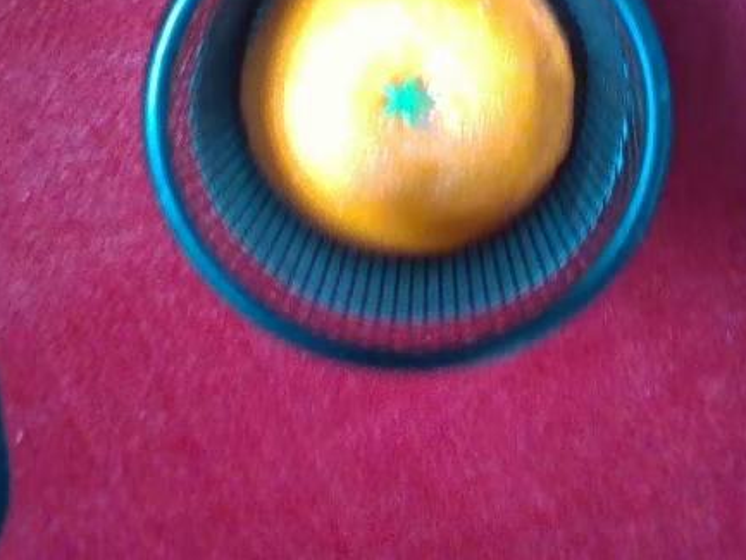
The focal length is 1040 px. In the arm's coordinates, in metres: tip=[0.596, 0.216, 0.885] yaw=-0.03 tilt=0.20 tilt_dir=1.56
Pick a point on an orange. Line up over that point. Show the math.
Orange: at (407, 76)
Going straight down, the gripper lands at: (420, 211)
Offset right in the image ~ -0.002 m
Offset up in the image ~ 0.028 m
Image right, in the arm's axes = (cos(yaw), sin(yaw)) = (cos(-0.03), sin(-0.03)) = (1.000, -0.030)
Image up, in the arm's axes = (-sin(yaw), cos(yaw)) = (0.030, 1.000)
Move = offset right * image right + offset up * image up = -0.002 * (1.000, -0.030) + 0.028 * (0.030, 1.000) = (-0.001, 0.028) m
Goal = tip + move = (0.596, 0.216) + (-0.001, 0.028) = (0.595, 0.244) m
Distance to move = sqrt((-0.001)**2 + 0.028**2) = 0.028 m
Already lined up (within 0.02 m)? 0.028 >= 0.02, so no
